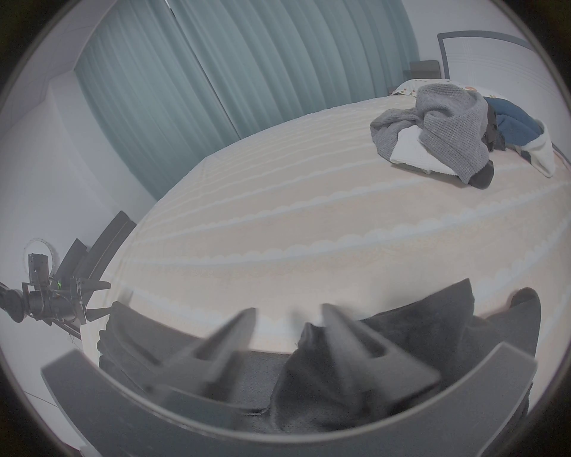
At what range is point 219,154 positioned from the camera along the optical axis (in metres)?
0.922

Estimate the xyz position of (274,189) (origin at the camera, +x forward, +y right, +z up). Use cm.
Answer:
(28.1, -2.1, 7.3)

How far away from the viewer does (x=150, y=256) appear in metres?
0.314

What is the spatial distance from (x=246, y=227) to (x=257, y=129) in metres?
1.310

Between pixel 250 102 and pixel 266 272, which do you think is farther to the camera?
pixel 250 102

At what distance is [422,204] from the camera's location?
0.140 meters

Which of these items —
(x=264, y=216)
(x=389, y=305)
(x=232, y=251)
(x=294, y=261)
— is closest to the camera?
(x=389, y=305)

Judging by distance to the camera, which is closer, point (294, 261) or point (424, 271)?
point (424, 271)

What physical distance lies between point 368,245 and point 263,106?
1.389 metres

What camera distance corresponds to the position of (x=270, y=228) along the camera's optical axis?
208mm

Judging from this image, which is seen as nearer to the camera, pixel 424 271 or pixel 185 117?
pixel 424 271

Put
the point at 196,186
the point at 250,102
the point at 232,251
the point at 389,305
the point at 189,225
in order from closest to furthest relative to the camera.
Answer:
1. the point at 389,305
2. the point at 232,251
3. the point at 189,225
4. the point at 196,186
5. the point at 250,102

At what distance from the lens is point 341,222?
0.559ft

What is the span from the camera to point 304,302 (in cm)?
12.6

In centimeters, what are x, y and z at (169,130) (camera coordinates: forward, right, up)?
(117.2, -118.6, 100.8)

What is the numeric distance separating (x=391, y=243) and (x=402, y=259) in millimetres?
19

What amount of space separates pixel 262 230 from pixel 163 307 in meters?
0.198

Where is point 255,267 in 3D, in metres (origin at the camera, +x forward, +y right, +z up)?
(0.173, -0.034, -0.044)

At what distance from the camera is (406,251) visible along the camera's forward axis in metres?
0.119

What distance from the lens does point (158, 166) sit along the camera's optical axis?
58.83 inches

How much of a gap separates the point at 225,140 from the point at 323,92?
3.125 ft

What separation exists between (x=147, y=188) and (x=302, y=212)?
102.66 inches

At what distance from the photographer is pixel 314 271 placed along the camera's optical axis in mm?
143
